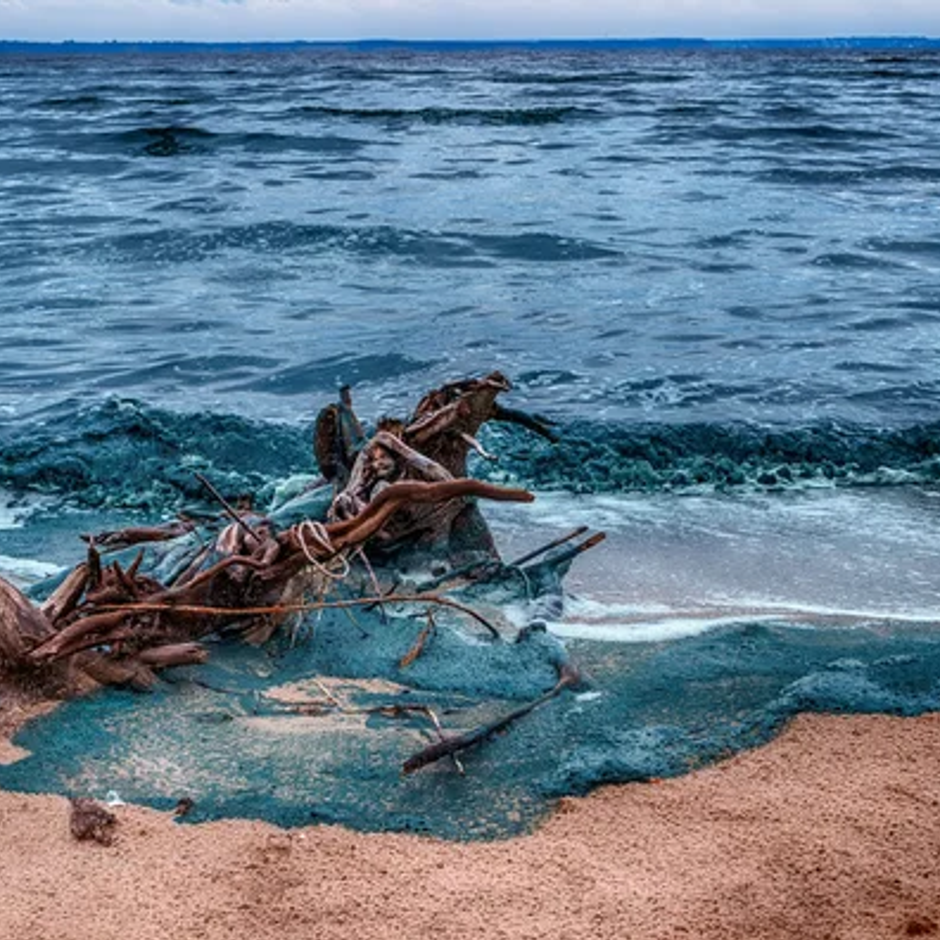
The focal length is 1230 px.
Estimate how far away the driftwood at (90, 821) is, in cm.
285.7
